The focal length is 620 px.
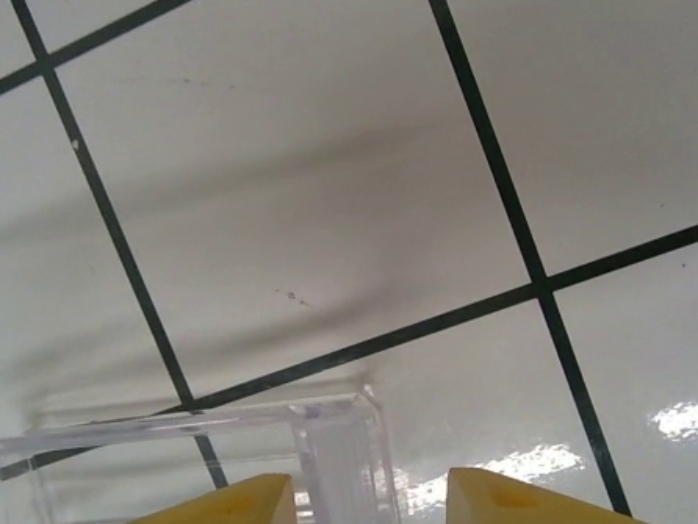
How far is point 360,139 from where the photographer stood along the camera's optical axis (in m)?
0.154

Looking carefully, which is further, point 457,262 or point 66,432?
point 66,432

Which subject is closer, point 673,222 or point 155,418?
point 673,222

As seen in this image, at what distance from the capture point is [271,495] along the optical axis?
0.081m

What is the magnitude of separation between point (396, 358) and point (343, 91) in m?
0.069

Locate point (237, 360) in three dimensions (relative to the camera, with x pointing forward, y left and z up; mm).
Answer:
(167, 30, -27)

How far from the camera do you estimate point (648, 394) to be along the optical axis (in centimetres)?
15.1

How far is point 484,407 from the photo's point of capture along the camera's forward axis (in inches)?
6.21

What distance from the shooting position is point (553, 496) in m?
0.077

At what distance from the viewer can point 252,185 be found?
0.523ft

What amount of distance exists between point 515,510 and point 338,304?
0.091 m

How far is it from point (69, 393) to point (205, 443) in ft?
0.139

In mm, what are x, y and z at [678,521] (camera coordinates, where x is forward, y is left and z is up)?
(153, -84, -66)

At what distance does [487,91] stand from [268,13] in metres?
0.057

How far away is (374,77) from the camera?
15.1 cm

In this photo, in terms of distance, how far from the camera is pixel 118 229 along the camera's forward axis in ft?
0.548

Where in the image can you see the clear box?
[340,476]
